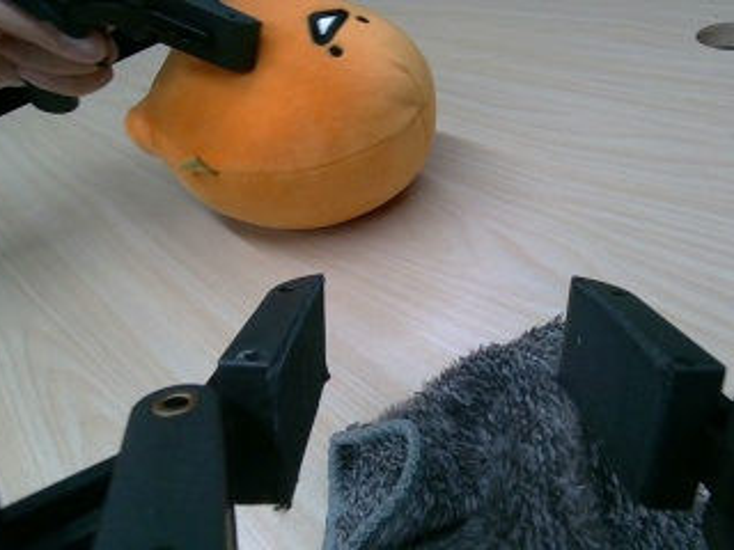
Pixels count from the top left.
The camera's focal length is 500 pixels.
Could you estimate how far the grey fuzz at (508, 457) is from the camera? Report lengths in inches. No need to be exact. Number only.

5

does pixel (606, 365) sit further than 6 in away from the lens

No

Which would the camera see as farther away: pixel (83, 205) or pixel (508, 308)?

pixel (83, 205)

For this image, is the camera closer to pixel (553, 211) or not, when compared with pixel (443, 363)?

No

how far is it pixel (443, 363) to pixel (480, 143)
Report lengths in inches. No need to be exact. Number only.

6

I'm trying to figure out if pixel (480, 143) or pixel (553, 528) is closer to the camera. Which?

pixel (553, 528)

